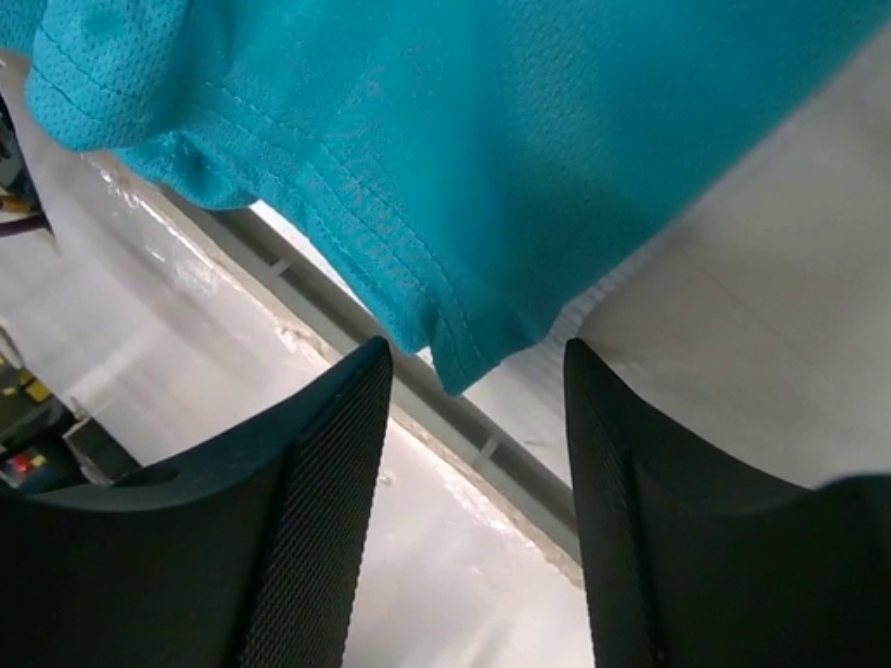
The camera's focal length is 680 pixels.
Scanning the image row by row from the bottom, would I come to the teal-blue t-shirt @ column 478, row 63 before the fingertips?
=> No
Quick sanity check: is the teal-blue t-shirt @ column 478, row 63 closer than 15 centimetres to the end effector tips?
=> Yes
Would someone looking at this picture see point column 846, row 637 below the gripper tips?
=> Yes
